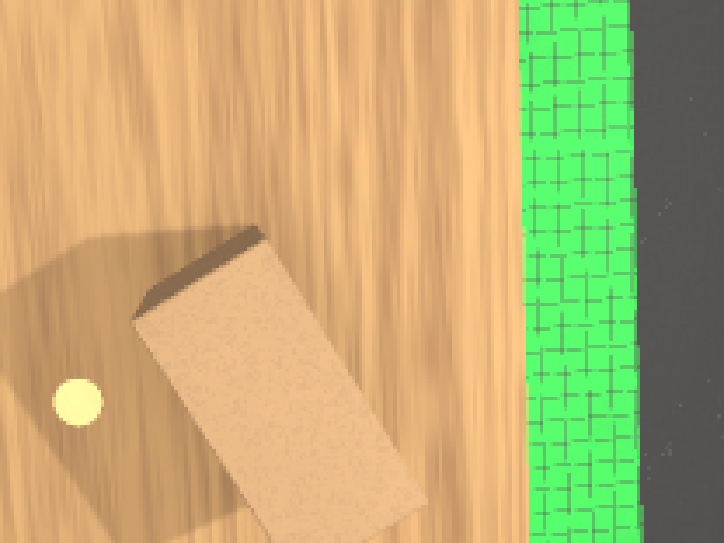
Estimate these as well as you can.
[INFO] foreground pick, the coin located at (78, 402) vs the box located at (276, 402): The box.
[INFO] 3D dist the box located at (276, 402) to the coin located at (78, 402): 0.13 m.
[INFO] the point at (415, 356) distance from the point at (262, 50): 0.15 m.
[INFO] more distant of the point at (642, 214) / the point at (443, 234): The point at (642, 214).
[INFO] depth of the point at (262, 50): 0.40 m.
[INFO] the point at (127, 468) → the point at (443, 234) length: 0.17 m.
